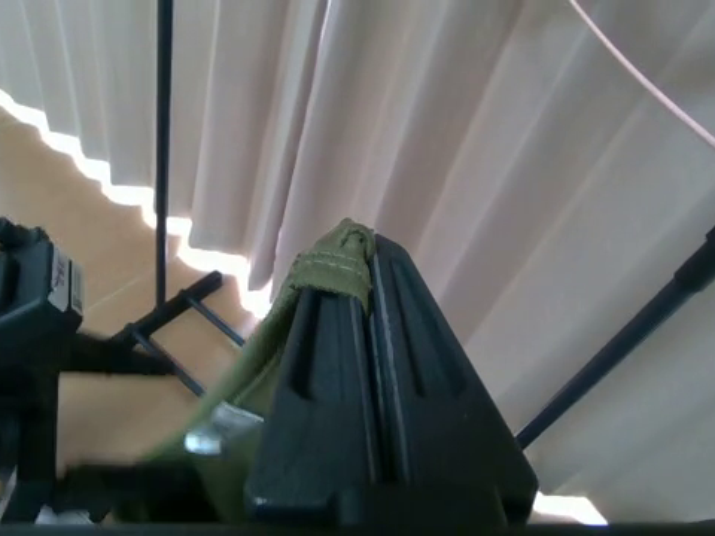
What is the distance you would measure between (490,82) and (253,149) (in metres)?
0.497

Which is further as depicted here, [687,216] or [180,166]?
[180,166]

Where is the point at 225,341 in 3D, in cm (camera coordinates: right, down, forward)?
(-29.5, 16.6, 108.0)

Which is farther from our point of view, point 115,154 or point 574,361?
point 115,154

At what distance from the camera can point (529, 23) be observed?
2.111 ft

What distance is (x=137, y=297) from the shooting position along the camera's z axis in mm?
1096

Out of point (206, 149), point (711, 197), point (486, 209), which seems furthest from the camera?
point (206, 149)

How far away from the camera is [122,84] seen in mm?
1066

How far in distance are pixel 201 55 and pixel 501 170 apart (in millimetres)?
595

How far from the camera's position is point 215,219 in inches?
46.02

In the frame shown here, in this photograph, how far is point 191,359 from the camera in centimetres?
103.2

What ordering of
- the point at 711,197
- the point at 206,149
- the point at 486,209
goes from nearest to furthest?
the point at 711,197, the point at 486,209, the point at 206,149

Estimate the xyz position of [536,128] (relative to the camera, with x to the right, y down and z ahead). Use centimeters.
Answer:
(26.0, -20.2, 71.9)

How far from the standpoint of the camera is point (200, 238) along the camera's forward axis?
1.212 metres

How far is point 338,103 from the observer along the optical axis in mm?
846

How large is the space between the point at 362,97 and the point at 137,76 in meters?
0.550

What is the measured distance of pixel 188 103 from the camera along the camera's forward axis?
0.989 m

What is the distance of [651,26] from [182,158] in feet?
2.951

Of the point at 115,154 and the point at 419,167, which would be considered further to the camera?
the point at 115,154

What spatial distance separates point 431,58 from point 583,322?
0.515 meters

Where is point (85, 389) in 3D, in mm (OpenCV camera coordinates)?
(-541, 243, 933)

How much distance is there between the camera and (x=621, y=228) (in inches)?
29.34

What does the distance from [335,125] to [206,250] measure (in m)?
0.534
